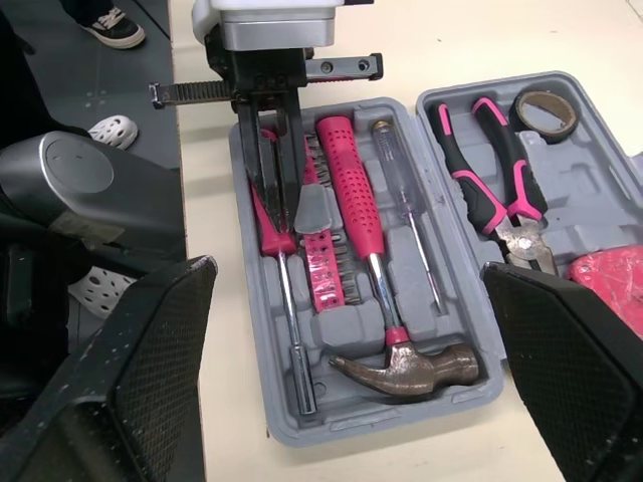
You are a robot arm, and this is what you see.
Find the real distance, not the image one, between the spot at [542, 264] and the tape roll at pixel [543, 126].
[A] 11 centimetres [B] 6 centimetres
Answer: [A] 11 centimetres
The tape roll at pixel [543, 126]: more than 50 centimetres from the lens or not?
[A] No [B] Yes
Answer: [A] No
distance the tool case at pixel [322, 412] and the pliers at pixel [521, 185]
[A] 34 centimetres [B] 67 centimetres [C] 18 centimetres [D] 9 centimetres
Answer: [C] 18 centimetres
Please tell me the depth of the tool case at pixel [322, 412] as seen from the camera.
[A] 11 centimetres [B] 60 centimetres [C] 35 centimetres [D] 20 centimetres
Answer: [D] 20 centimetres
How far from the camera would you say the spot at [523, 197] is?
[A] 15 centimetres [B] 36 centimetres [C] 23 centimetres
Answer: [C] 23 centimetres
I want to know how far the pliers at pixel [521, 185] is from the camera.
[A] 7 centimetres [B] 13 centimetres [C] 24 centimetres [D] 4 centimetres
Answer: [C] 24 centimetres
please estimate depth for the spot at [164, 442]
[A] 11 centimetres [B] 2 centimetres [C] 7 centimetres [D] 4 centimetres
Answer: [C] 7 centimetres
